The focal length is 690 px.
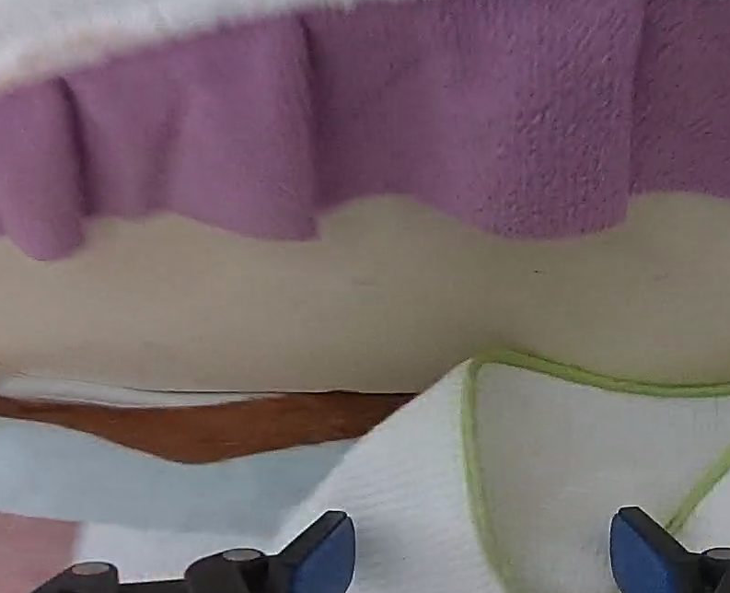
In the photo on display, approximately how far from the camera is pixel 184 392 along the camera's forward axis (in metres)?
0.23

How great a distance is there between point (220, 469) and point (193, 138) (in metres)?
0.11

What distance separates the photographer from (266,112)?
5.56 inches

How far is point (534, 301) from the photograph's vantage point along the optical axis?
0.584 feet

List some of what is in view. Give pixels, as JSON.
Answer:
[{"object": "purple ruffle", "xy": [556, 118]}]

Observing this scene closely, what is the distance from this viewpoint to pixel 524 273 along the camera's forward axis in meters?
0.17

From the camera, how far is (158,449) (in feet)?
0.72

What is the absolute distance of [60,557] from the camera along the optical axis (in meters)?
0.20

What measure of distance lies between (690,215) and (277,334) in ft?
0.40

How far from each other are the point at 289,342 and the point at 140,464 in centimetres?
6.8

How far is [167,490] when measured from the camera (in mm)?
208

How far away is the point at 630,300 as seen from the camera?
0.561ft

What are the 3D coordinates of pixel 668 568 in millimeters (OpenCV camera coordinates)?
(45, 41, 89)

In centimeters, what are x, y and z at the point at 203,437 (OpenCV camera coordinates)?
(-5.4, 4.5, 21.7)
